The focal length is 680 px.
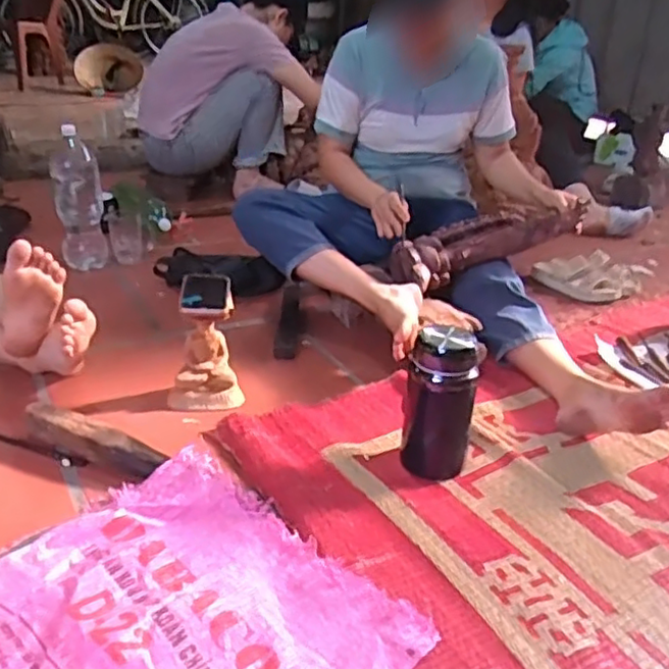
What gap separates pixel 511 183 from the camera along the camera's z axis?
1582 millimetres

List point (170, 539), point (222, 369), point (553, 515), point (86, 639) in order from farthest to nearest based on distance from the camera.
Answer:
point (222, 369)
point (553, 515)
point (170, 539)
point (86, 639)

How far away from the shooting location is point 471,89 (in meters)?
1.503

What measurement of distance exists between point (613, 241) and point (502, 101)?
66.3cm

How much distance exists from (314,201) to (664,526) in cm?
92.7

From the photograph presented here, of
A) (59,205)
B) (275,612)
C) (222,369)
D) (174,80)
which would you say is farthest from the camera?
(174,80)

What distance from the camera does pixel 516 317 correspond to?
4.308 ft

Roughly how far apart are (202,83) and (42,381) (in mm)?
1188

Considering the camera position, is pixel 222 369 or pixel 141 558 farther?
pixel 222 369

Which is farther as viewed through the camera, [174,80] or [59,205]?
[174,80]

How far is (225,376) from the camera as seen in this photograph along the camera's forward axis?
1.138 metres

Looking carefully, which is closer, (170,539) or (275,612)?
(275,612)

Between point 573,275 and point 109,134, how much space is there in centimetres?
186.6

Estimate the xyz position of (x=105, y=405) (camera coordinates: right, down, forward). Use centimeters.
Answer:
(-37.9, 11.7, 113.4)

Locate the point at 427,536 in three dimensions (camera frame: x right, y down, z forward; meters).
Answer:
(0.119, 0.257, 0.871)

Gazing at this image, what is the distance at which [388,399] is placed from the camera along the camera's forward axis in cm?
118.3

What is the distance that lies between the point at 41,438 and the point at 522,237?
972 millimetres

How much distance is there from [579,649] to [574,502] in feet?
0.850

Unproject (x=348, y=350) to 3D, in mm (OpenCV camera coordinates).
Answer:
(28, 32, 1403)

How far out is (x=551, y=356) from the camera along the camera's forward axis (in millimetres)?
1200

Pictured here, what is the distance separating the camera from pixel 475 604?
2.569 feet

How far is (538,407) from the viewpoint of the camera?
1.181 meters

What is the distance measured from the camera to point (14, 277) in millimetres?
1011
